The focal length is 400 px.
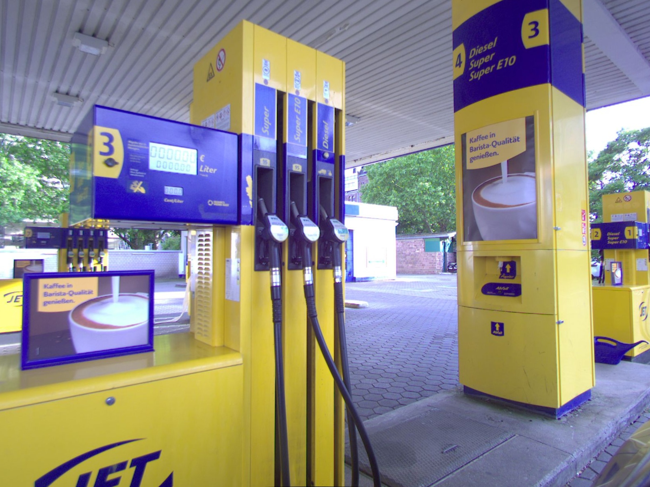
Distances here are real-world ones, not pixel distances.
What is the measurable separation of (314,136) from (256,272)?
19.1 metres

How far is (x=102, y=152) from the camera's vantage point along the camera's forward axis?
1297 millimetres

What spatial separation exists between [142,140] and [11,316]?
7.18 m

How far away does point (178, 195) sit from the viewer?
1.26m

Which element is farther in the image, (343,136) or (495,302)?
(495,302)

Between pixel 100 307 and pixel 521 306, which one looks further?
pixel 521 306

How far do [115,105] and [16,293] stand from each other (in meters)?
6.94

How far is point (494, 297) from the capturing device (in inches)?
626

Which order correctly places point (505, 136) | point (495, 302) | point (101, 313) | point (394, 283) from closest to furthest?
point (505, 136) → point (101, 313) → point (495, 302) → point (394, 283)

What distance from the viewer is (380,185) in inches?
1580

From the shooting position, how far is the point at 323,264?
441 inches

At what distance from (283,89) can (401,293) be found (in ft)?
50.7

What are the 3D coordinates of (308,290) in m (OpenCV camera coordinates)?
(-0.44, 1.18, 10.46)

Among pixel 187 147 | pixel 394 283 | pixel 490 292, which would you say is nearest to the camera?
pixel 187 147

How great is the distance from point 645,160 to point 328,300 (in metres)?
23.1

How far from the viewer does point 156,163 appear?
1232 mm

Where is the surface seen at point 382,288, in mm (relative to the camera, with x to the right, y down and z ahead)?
(2667, 2048, 18964)

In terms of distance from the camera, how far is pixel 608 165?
75.7 feet

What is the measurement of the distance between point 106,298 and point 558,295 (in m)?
16.4

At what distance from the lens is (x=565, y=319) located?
960cm

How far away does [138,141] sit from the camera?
1402 millimetres

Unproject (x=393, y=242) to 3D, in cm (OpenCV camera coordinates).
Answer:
(432, -4, 2567)

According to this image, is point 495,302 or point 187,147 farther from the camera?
point 495,302
